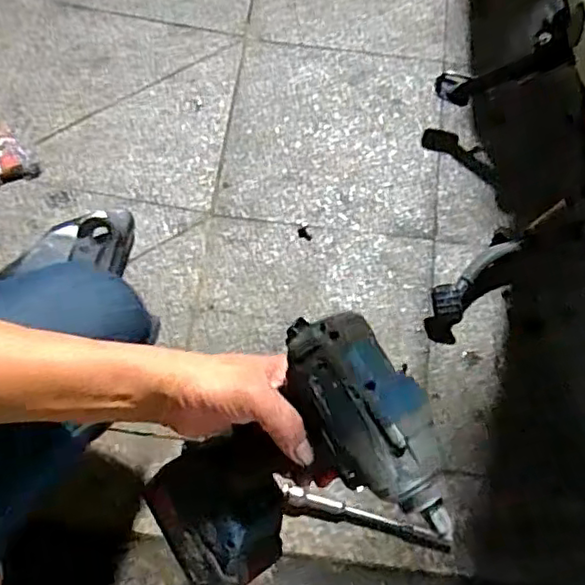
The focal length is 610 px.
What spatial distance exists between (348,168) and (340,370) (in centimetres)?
51.8

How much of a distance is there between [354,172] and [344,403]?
52.8 centimetres

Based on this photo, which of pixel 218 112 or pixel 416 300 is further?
pixel 218 112

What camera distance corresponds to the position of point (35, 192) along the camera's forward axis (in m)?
0.81

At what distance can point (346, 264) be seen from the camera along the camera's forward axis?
0.80m

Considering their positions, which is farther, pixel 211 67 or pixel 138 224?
pixel 211 67

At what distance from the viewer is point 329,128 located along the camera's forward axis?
2.861 feet

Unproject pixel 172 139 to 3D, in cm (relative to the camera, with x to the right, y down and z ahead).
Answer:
(-16.5, -21.1, 85.3)

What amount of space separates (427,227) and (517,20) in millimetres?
355

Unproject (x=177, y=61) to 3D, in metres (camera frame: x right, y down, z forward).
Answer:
(-0.167, -0.336, 0.903)

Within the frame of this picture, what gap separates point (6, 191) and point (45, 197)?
0.05 metres

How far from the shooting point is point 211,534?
0.46 m

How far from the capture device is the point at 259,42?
0.93m

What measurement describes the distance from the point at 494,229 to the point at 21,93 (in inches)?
26.49

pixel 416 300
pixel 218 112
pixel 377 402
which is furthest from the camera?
pixel 218 112

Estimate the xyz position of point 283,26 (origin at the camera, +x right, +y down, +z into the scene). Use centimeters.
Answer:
(-1.3, -40.2, 93.7)

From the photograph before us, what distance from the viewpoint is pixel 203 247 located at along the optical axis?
80.7cm

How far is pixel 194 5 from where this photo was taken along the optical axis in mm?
946

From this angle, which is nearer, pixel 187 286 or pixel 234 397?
pixel 234 397

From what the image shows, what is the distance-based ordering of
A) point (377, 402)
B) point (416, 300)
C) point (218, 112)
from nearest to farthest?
1. point (377, 402)
2. point (416, 300)
3. point (218, 112)

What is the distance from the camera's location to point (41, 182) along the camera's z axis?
32.00 inches

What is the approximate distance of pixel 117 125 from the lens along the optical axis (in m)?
0.85

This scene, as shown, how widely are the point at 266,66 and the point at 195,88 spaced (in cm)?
10.9
